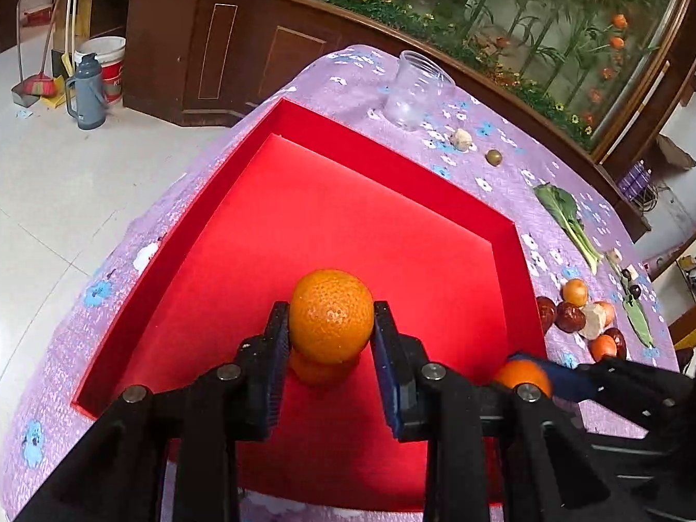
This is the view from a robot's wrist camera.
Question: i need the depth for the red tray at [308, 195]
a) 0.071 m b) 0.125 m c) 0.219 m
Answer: c

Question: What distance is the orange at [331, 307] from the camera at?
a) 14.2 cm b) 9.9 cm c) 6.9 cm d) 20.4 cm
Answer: b

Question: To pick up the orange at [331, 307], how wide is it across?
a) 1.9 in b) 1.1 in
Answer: b

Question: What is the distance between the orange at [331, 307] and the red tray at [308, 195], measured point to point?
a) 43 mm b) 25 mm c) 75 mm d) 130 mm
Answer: d

